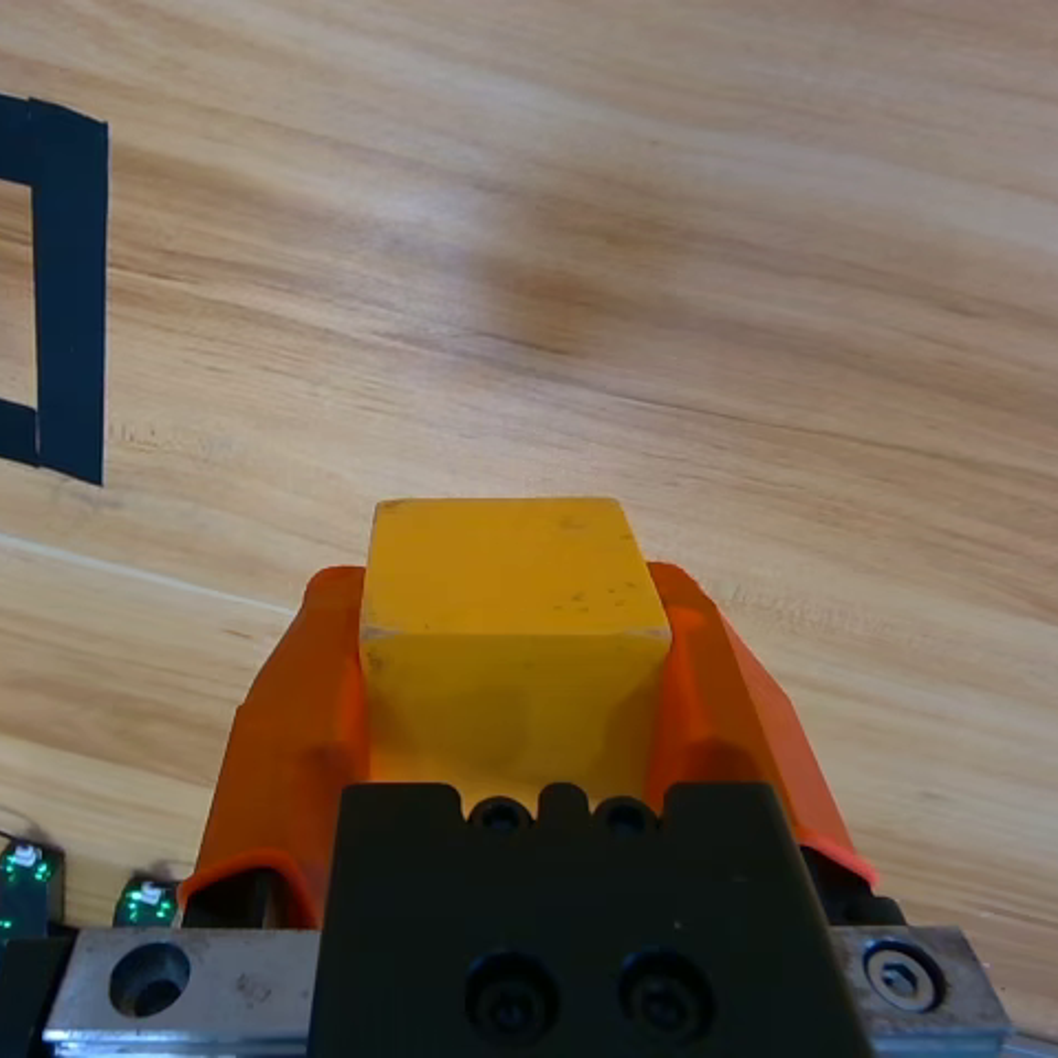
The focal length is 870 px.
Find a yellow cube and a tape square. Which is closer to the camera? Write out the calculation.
Yellow cube: pixel (510, 620), depth ≈ 12.0 cm
Tape square: pixel (71, 289), depth ≈ 23.0 cm
Depths: 12.0 < 23.0
Closer: yellow cube
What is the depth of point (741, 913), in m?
0.070
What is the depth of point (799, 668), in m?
0.265
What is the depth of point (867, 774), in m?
0.283
